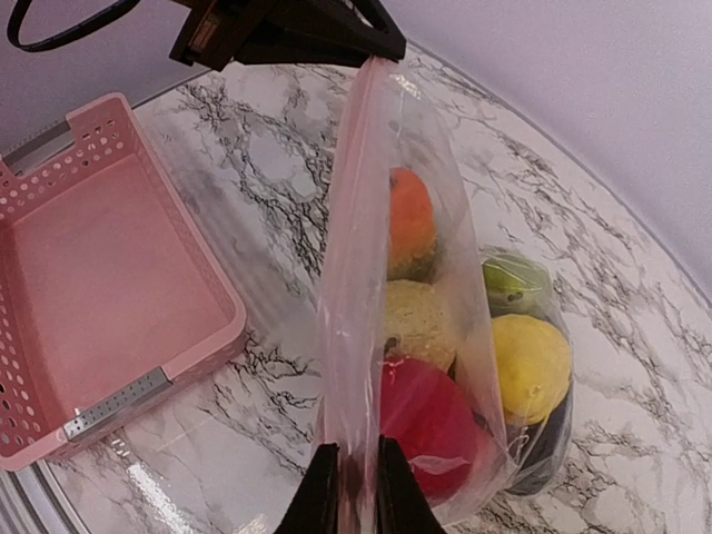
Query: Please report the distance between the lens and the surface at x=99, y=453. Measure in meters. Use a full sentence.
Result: Relative to the camera, the surface at x=99, y=453 sits at a depth of 0.236 meters.
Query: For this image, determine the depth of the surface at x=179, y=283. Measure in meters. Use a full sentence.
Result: Relative to the camera, the surface at x=179, y=283 sits at a depth of 0.315 meters.
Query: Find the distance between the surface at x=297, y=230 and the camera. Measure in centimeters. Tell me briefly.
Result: The surface at x=297, y=230 sits 36.0 centimeters from the camera.
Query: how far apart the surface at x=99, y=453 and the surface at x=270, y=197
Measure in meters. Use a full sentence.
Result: The actual distance between the surface at x=99, y=453 and the surface at x=270, y=197 is close to 0.285 meters.
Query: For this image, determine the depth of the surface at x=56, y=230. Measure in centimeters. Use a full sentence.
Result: The surface at x=56, y=230 lies at roughly 32.0 centimeters from the camera.
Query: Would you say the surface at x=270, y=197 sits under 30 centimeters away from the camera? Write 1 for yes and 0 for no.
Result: 0
